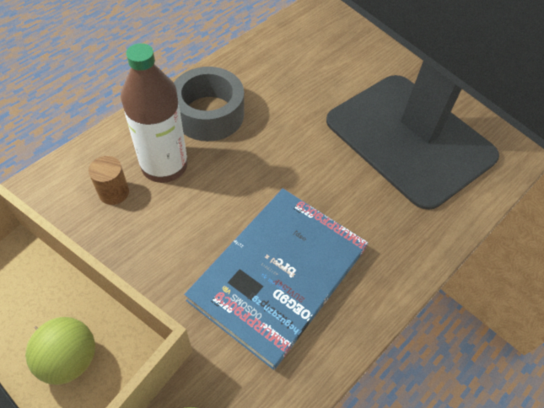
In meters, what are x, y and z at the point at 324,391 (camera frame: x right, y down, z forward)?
(0.058, 0.208, 0.563)

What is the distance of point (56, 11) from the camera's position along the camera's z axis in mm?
2325

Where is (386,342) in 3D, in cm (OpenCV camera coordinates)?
(13.4, 16.2, 59.7)

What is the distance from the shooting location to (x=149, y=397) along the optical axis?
536mm

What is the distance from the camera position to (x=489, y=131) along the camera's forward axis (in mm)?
788

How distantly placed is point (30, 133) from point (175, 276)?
156.0 centimetres

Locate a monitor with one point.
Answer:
(512, 70)

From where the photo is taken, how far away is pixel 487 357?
1521 millimetres

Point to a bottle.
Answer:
(153, 117)

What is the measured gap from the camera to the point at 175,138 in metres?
0.65

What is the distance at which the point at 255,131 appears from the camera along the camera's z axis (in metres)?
0.77

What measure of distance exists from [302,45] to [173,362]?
1.911 ft

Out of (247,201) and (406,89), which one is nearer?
(247,201)

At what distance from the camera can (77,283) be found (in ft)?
2.02

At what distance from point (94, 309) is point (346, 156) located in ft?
1.33

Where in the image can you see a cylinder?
(109, 179)

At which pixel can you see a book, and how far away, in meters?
(276,276), 0.615 meters

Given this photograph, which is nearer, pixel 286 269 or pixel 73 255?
pixel 73 255

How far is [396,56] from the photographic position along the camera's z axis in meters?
0.87

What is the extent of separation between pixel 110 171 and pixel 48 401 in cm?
28.0

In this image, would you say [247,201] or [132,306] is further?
[247,201]
